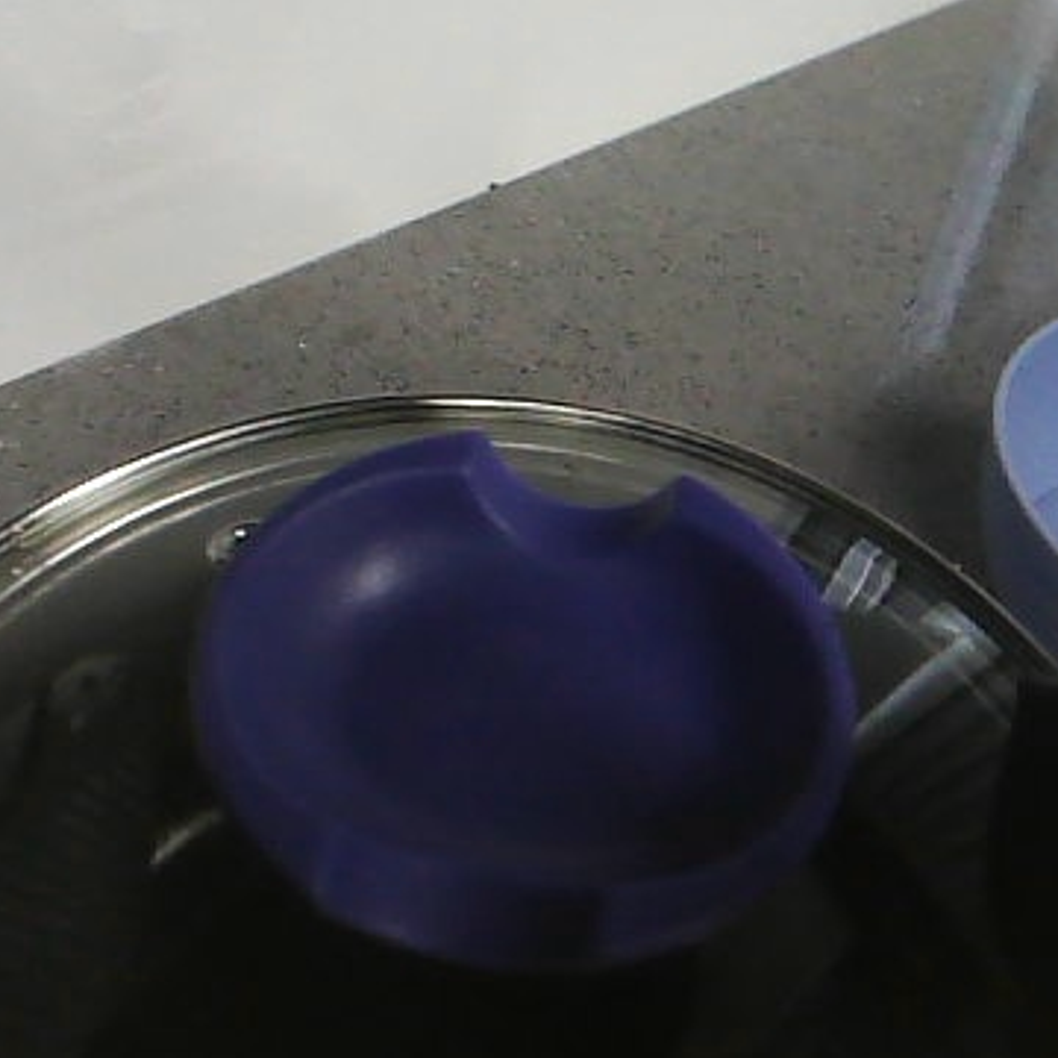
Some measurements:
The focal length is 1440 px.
(1) Planning a pinch grasp on the dark blue knob at (527, 697): how wide is it in cm? No need to be exact. Answer in JSON.
Solution: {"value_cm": 6}
